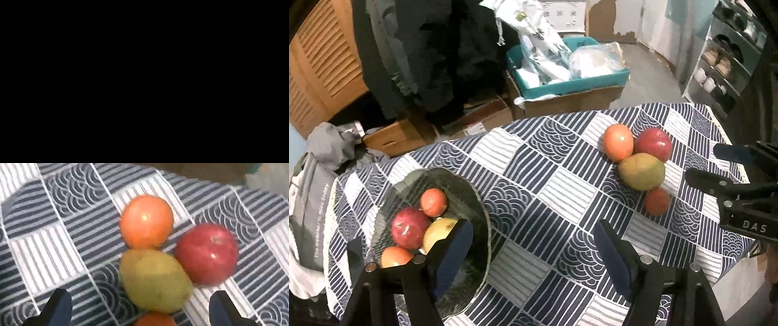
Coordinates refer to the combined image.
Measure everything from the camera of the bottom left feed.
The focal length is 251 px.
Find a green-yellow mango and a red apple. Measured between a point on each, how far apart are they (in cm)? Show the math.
Green-yellow mango: pixel (155, 280), depth ≈ 22.7 cm
Red apple: pixel (206, 253), depth ≈ 24.2 cm
Gap in the image plane ≈ 5.7 cm
Depth gap = 24.2 − 22.7 = 1.5 cm
Straight-line distance = √(gap in the image plane² + depth gap²) = √(5.7² + 1.5²) = 5.9 cm
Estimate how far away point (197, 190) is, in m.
0.318
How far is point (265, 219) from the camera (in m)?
0.311
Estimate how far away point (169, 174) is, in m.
0.330
